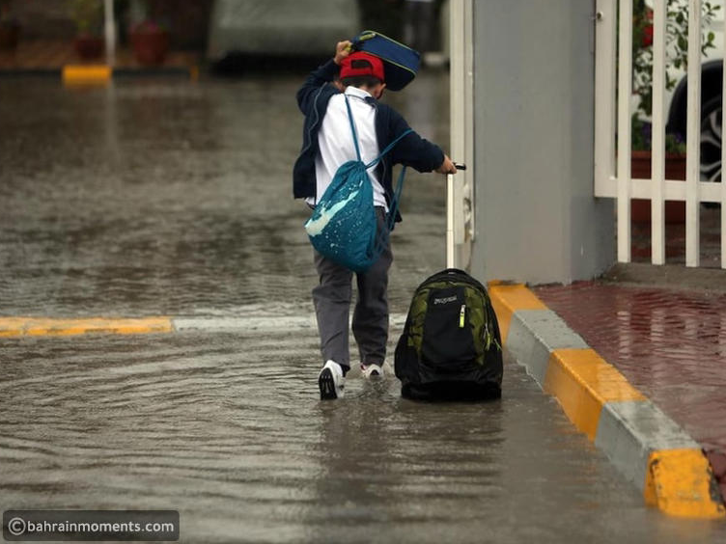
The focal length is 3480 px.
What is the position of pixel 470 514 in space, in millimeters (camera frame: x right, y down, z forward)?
(317, 716, 10273)

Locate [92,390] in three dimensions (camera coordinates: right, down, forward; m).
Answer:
(-1.08, 0.47, 13.88)

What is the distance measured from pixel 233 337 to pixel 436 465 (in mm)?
4805

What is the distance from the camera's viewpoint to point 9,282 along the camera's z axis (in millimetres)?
19251

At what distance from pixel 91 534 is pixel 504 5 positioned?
7.09m

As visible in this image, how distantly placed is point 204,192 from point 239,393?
13.3 meters

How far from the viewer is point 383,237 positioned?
45.2ft

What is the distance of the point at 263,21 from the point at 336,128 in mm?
39709

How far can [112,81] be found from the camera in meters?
52.8

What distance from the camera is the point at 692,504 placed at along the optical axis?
10.4 metres

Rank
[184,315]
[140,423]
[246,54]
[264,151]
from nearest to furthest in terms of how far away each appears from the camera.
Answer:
1. [140,423]
2. [184,315]
3. [264,151]
4. [246,54]

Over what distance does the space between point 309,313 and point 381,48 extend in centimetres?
361

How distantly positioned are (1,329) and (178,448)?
15.4 ft

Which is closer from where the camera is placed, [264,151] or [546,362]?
[546,362]

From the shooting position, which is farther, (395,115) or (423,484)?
(395,115)

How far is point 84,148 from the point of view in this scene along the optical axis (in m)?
33.4

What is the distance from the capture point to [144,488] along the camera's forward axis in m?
10.9

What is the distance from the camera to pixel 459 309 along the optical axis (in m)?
13.2

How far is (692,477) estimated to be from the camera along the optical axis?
34.5 feet

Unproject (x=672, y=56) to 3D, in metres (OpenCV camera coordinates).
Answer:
(1.96, -1.37, 22.06)

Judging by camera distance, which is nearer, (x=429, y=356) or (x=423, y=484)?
(x=423, y=484)

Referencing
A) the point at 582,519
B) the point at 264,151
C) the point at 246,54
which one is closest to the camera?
the point at 582,519

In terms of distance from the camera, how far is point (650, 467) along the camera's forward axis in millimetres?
10632
